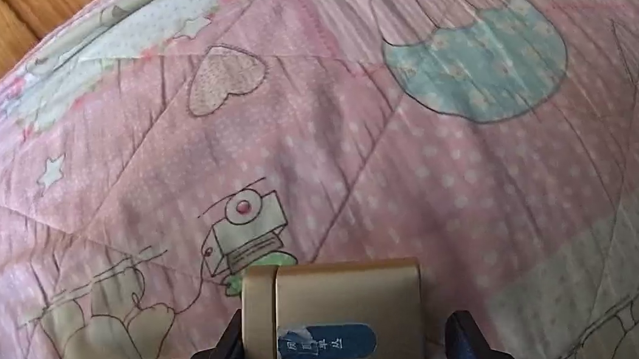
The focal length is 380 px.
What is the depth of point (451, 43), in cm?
18.0
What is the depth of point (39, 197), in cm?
17.6
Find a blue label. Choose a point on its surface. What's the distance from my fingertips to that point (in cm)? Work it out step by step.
Where the fingertips would meet: pixel (353, 322), depth ≈ 12.9 cm
Blue label: pixel (316, 342), depth ≈ 9.8 cm
Ahead = object depth - fingertip depth = 9.8 - 12.9 = -3.1 cm
Right of the fingertips ≈ -1.0 cm
Down from the fingertips ≈ -0.3 cm
Straight-line distance = √(ahead² + right² + down²) = √((-3.1)² + (-1.0)² + (-0.3)²) = 3.3 cm
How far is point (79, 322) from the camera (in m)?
0.149
